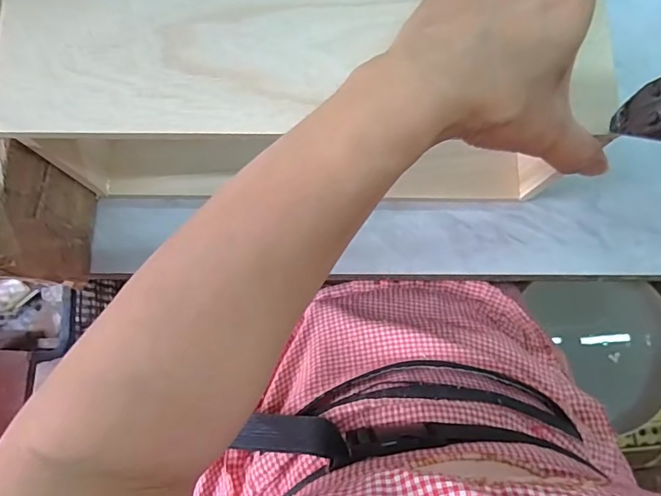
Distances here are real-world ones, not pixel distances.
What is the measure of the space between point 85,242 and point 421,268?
25.6 cm

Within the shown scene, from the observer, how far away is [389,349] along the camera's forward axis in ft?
1.222

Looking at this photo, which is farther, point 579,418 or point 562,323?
point 562,323

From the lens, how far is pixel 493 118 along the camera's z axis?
20.6 cm

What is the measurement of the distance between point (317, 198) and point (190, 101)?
110mm

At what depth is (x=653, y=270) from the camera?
0.359 m

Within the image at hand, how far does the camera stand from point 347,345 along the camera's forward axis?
37.7 centimetres

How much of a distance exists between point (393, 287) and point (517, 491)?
0.272 meters

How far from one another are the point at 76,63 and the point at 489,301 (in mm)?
372

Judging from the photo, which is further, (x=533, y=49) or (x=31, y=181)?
(x=31, y=181)

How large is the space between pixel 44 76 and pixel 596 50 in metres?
0.302

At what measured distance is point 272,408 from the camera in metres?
0.356

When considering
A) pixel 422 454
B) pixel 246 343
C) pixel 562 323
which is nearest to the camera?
pixel 246 343

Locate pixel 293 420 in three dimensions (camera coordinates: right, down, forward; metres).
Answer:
(-0.025, 0.117, 0.311)

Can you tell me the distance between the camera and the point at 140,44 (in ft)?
0.831

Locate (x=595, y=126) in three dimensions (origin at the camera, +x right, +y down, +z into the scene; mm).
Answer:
(142, -65, 246)

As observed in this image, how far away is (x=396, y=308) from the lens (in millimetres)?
408

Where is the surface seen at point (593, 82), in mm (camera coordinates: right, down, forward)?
(144, -90, 252)

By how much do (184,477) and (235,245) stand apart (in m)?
0.094

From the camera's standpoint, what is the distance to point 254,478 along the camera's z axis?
0.314m

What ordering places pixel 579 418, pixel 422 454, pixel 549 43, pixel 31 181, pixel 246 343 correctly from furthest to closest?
pixel 579 418
pixel 31 181
pixel 422 454
pixel 549 43
pixel 246 343

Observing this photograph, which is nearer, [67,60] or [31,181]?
[67,60]

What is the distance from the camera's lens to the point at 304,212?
7.35 inches
